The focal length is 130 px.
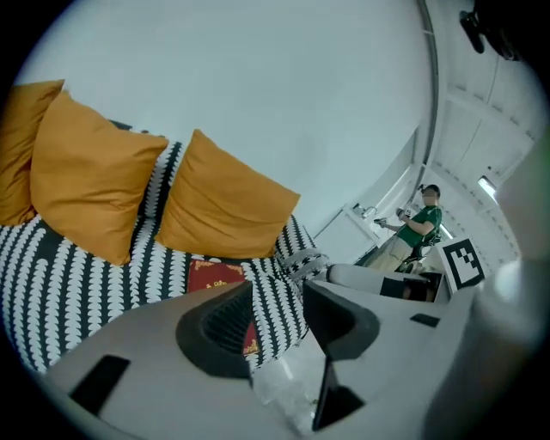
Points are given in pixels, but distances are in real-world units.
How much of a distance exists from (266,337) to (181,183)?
561 mm

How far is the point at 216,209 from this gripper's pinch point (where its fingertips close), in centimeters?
36.3

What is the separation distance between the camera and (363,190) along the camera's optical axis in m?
1.239

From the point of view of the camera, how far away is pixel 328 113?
0.525m

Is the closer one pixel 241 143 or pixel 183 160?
pixel 183 160

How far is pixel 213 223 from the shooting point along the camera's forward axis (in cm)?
41.2

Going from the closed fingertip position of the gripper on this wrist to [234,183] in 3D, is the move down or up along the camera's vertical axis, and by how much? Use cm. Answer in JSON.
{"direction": "up", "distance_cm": 16.8}

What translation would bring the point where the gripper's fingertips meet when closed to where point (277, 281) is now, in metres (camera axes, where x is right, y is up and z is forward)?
(-0.001, -0.214, 0.411)

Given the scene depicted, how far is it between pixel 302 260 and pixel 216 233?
1.280 ft

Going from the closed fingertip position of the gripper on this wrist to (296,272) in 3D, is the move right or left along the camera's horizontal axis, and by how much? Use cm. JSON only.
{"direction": "right", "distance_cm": 8.9}

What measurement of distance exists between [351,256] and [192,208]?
1.344 m

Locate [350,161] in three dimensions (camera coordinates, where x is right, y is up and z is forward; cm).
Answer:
(55.0, 41.8, 83.9)

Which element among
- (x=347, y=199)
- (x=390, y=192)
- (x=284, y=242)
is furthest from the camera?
(x=390, y=192)

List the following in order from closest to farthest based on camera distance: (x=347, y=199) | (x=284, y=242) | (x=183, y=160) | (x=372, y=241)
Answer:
1. (x=183, y=160)
2. (x=284, y=242)
3. (x=372, y=241)
4. (x=347, y=199)

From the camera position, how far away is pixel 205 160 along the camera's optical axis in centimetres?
33.9

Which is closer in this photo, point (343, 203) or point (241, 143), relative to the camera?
point (241, 143)

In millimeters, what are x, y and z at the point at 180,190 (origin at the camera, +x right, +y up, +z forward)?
(-284, 84, 332)

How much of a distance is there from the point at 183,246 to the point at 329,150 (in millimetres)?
872

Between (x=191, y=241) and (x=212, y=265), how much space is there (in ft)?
0.374

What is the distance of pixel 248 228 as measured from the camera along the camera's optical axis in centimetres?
50.2

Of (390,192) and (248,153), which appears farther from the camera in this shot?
(390,192)

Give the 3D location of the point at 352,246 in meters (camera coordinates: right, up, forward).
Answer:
(0.759, -0.272, 1.158)

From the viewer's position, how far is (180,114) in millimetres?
319

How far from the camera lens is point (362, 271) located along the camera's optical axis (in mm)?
109

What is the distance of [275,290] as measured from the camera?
1.641 ft

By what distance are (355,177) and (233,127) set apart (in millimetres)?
1033

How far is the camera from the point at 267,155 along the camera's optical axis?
580 mm
